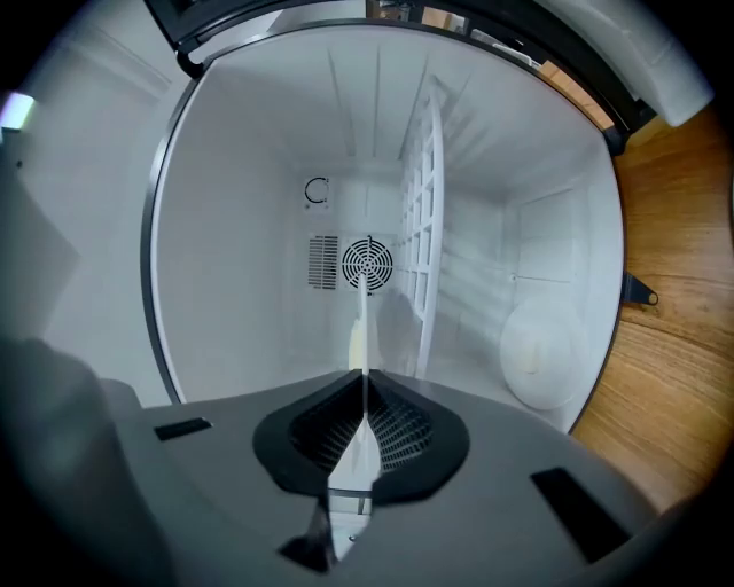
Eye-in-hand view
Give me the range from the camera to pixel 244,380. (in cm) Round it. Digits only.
16
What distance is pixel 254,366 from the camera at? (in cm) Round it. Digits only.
18
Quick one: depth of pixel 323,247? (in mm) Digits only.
271
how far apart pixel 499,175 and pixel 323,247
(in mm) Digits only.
313
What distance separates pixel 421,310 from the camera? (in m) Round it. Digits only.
0.13
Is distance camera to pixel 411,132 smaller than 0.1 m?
No.
